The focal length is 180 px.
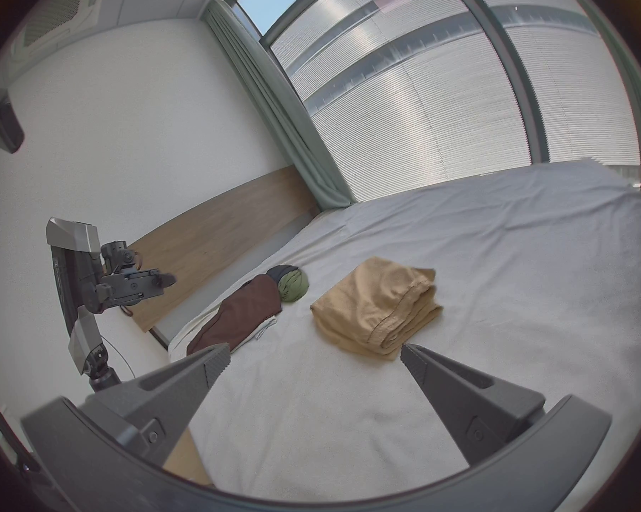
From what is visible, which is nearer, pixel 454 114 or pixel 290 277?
pixel 290 277

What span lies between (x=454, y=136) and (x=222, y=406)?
1550 millimetres

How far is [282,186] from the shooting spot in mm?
1323

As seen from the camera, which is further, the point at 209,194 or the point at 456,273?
the point at 209,194

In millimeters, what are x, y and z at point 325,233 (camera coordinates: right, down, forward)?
(28, -118, 974)

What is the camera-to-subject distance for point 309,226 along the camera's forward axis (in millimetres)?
1309

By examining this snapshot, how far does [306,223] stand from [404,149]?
0.892 m

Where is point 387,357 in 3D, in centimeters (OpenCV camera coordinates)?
(11.5, 17.1, 28.1)

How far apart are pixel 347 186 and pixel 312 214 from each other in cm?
37.0

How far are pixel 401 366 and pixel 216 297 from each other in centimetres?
100.0

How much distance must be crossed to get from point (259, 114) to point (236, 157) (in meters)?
0.528

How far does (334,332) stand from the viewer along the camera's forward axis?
369 mm

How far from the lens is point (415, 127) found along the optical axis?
36.23 inches

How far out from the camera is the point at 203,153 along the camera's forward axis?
945 millimetres

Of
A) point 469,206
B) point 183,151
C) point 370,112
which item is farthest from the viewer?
point 370,112

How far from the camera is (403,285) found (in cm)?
34.7

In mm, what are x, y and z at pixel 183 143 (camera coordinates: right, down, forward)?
(-837, -696, 852)

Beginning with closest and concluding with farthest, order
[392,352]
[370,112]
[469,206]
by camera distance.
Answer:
1. [392,352]
2. [469,206]
3. [370,112]

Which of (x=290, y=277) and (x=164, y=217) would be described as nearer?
(x=290, y=277)

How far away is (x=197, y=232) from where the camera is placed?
2.921ft

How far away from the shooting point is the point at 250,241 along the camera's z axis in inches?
43.77

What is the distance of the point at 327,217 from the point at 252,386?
3.744ft

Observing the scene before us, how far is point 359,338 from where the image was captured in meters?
0.303
